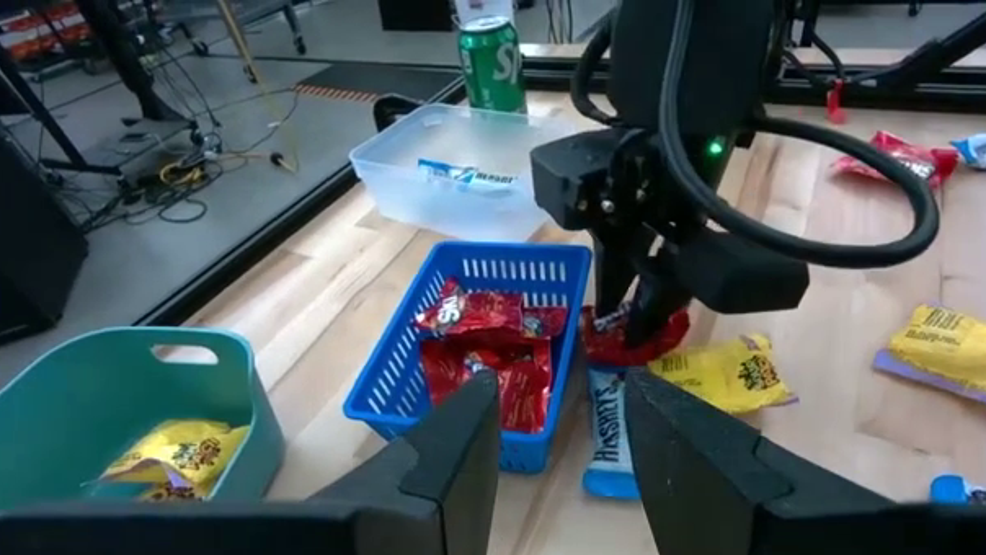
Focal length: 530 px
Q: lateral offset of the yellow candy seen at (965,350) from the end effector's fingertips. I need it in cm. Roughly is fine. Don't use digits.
right: twenty-four centimetres
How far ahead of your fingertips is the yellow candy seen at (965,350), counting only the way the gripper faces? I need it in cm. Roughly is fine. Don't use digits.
seventeen centimetres
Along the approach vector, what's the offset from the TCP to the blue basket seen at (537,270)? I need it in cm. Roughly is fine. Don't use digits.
twenty-five centimetres
